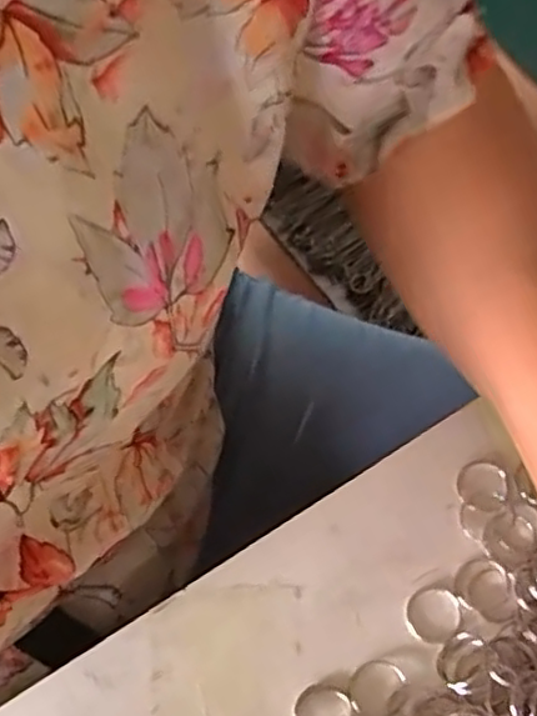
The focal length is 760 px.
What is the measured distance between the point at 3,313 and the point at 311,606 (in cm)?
18.4

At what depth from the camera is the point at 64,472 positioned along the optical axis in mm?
252

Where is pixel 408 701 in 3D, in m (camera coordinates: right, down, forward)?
(0.058, 0.143, 0.291)

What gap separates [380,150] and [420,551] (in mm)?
169

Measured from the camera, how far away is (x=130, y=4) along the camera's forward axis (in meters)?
0.21

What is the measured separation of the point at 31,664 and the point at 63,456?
0.14 m

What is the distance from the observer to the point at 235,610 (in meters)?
0.31

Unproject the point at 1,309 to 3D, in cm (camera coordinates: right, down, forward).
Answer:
(-6.5, -1.0, 20.0)

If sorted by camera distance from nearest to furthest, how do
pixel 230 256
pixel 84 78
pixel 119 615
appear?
pixel 84 78, pixel 230 256, pixel 119 615

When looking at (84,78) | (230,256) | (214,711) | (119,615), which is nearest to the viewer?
(84,78)

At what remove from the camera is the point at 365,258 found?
0.88 meters

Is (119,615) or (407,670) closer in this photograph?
(407,670)

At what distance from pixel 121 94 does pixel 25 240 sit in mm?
46

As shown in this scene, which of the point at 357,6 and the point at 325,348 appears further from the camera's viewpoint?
the point at 325,348

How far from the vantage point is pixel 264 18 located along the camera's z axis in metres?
0.25

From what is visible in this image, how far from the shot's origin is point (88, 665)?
0.997 ft

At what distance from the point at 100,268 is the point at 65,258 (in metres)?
0.01

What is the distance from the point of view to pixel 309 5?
0.26 metres

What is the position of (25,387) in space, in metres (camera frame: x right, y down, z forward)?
(-0.062, 0.010, 0.206)

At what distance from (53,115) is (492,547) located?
0.787ft

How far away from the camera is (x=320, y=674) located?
301 millimetres

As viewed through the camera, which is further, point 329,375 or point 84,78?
point 329,375

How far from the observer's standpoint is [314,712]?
0.960 feet
